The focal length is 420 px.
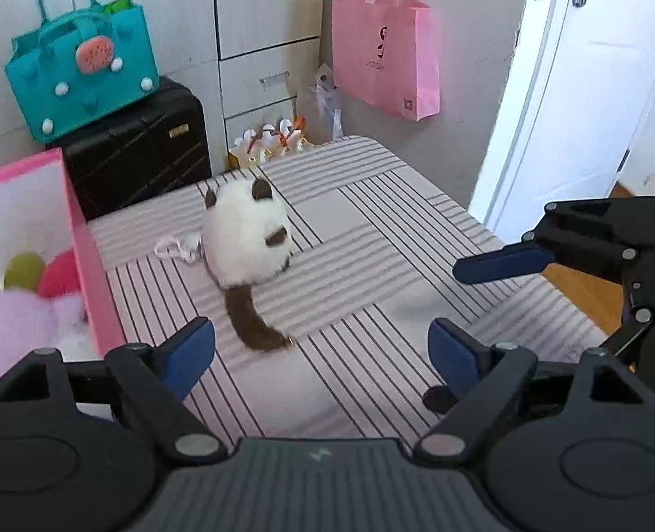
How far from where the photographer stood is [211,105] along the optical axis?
3.525 feet

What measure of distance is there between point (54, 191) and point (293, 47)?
1023mm

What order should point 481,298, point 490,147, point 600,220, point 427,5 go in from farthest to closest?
point 490,147 > point 427,5 > point 481,298 > point 600,220

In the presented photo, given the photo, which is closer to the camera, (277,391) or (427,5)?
(277,391)

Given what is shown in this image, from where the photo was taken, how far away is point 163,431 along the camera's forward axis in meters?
0.064

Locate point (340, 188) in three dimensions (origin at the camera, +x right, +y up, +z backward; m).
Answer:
(0.013, 0.080, -0.428)

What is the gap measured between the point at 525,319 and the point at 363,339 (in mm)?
143

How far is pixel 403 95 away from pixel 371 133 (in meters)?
0.273

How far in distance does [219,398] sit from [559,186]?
1223 millimetres

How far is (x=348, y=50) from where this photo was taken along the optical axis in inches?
37.22

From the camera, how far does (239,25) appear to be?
95.5 cm

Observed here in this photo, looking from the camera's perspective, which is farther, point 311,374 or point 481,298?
point 481,298

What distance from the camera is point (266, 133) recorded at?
48.21 inches

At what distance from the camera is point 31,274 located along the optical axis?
27.5 centimetres

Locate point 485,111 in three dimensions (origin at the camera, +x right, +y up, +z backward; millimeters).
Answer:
(334, 316, -790)

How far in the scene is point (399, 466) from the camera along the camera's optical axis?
5.7 centimetres

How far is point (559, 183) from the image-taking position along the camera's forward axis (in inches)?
44.31

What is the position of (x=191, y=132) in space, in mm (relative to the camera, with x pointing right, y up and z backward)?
(-297, 287, -847)

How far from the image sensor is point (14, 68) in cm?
52.5

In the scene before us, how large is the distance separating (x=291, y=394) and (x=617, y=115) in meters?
1.349

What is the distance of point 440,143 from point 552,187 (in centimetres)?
44.2

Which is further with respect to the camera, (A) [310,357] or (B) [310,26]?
(B) [310,26]

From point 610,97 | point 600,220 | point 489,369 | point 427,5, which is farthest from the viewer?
point 610,97
